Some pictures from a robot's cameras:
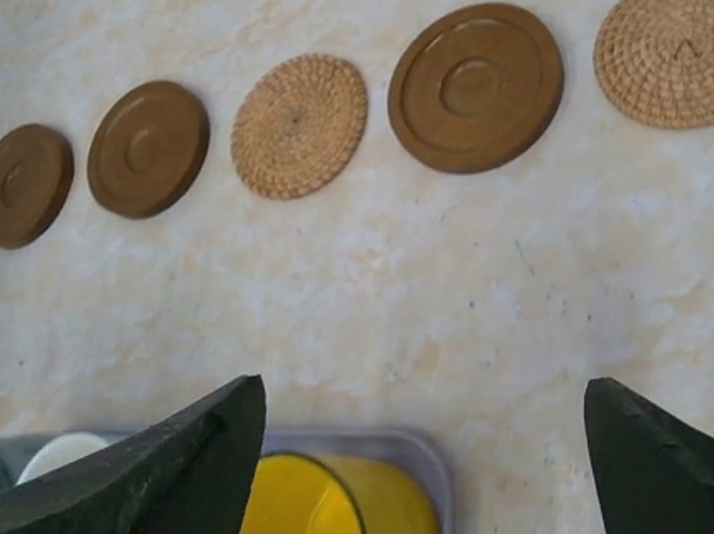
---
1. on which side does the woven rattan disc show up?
right
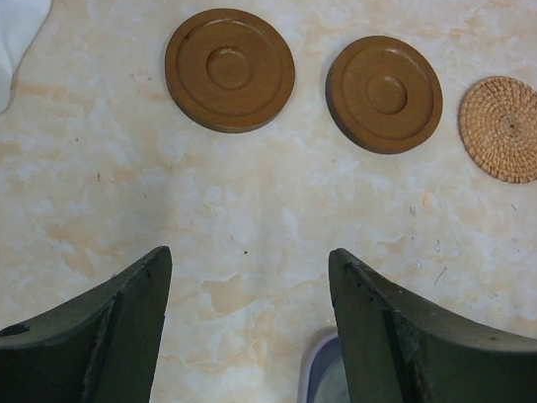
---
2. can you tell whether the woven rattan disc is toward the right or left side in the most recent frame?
right
